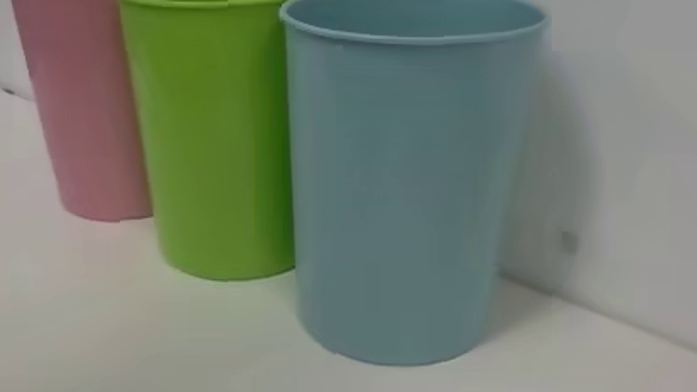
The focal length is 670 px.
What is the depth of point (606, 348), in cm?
47.4
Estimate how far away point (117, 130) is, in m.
0.597
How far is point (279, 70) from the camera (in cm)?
46.8
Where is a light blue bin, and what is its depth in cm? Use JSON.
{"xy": [404, 181], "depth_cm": 38.8}
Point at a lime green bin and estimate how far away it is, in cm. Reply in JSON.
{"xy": [216, 134], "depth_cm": 48.8}
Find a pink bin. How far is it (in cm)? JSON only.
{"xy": [81, 92], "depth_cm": 58.1}
